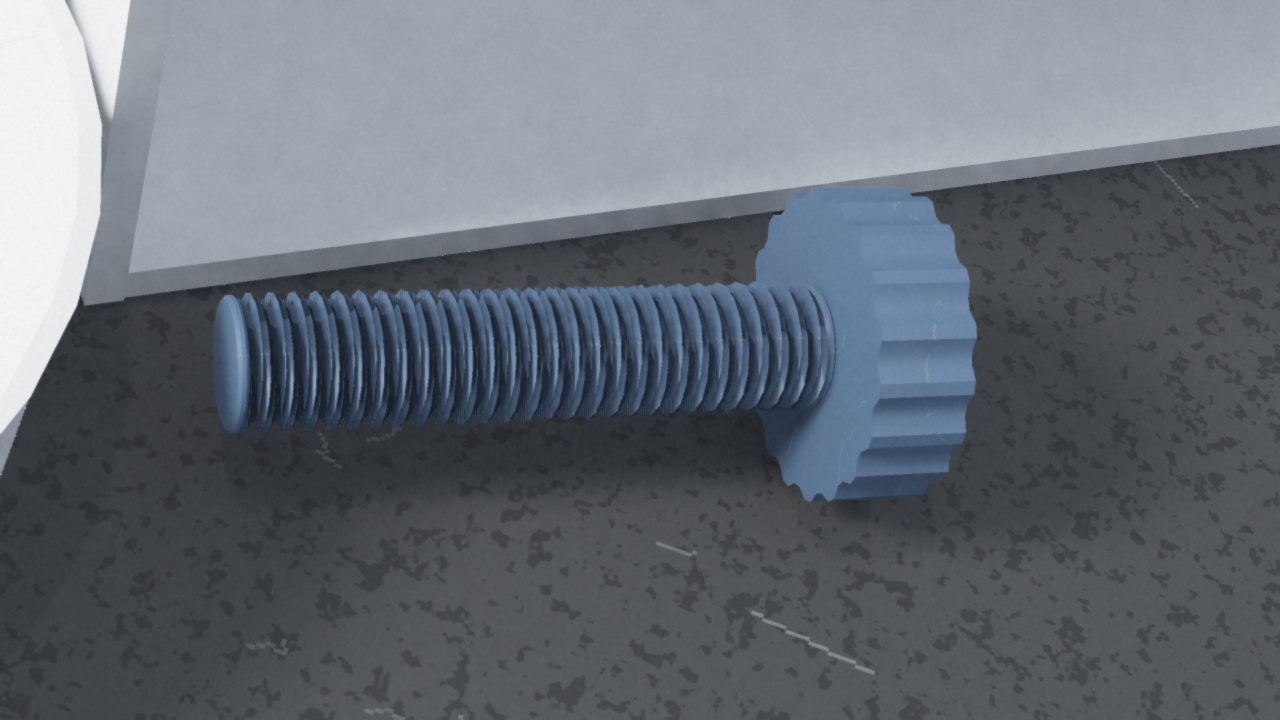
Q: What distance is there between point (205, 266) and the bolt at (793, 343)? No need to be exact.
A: Approximately 90 mm
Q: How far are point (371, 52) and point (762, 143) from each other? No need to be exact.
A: Approximately 69 mm
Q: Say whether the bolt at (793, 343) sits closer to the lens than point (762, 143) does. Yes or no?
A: Yes
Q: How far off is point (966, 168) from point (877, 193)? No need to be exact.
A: Approximately 66 mm
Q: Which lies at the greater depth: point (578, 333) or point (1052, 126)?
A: Point (1052, 126)
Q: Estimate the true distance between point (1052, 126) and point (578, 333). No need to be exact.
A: Approximately 132 mm
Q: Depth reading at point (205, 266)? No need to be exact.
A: Approximately 357 mm
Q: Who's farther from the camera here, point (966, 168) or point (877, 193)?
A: Point (966, 168)
